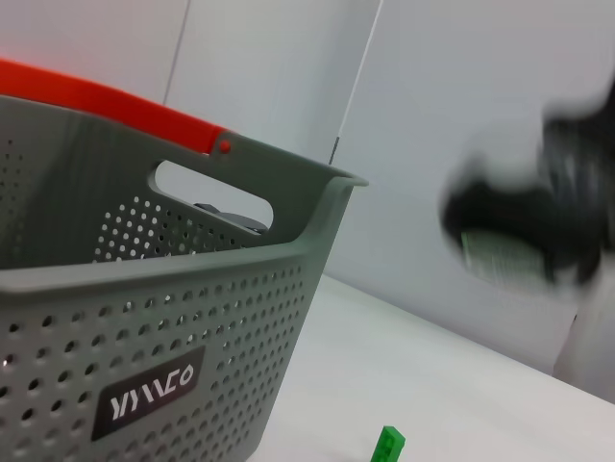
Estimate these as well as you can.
Depth-wise, the point at (191, 263) or the orange rim strip at pixel (106, 101): which comes first?
Answer: point at (191, 263)
How far from the point at (597, 424) is the orange rim strip at pixel (106, 101) in centimeters? Just the number.
Answer: 58.0
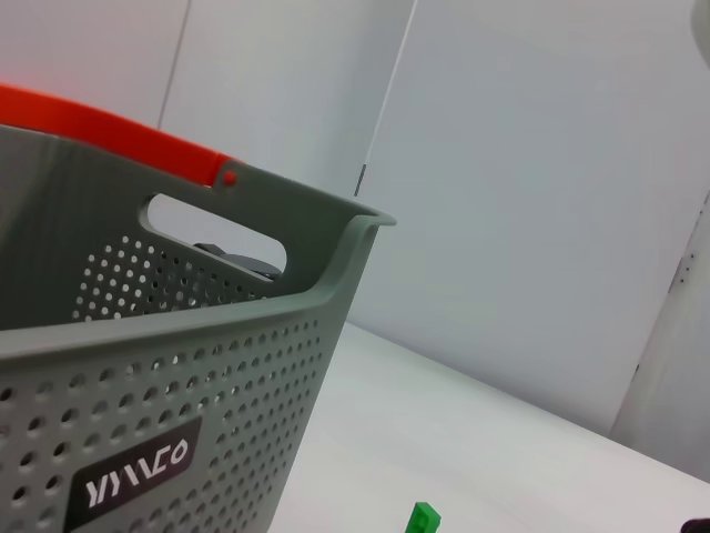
Depth-wise, the point at (443, 485) or the point at (665, 63): which comes first?
Answer: point at (443, 485)
How far from the point at (665, 63) is the point at (171, 335) in centimeters? Just the number.
Answer: 70.1
